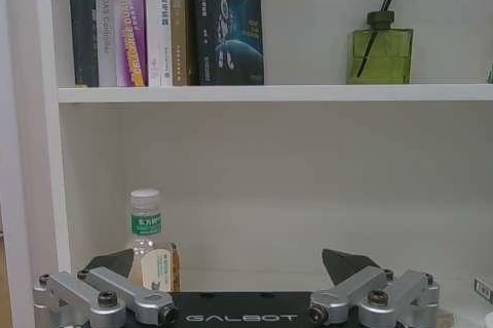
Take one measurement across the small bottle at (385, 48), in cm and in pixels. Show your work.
Actual size ~ 9.0 cm
Edge pixels: (352, 46), (411, 50)
Size in the image = sqrt((411 - 352)**2 + (50 - 46)**2) = 59 px
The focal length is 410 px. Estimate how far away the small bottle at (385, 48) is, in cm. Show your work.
Depth = focal length * actual size / size in the image = 410 * 9.0 / 59 = 62.5 cm
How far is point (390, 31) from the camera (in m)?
0.631
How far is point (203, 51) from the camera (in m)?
0.522
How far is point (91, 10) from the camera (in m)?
0.553
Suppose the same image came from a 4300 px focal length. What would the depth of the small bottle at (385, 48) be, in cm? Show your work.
Depth = focal length * actual size / size in the image = 4300 * 9.0 / 59 = 655.9 cm
